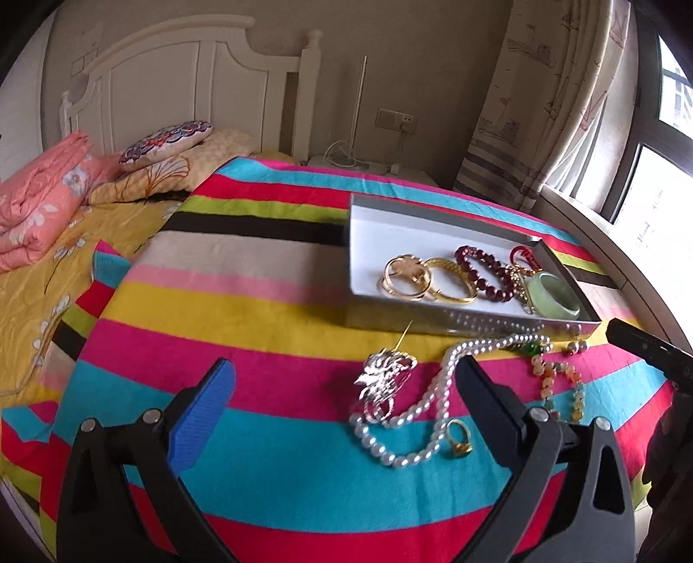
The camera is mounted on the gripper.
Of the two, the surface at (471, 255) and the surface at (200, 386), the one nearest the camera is the surface at (200, 386).
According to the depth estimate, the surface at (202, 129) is 0.732 metres from the camera.
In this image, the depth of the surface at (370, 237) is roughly 0.283 metres.
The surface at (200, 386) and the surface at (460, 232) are 0.329 metres apart.
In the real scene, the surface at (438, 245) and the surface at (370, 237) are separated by 0.083 metres, point to point.
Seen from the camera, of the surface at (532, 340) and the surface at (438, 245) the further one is the surface at (438, 245).
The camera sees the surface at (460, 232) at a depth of 0.319 metres.
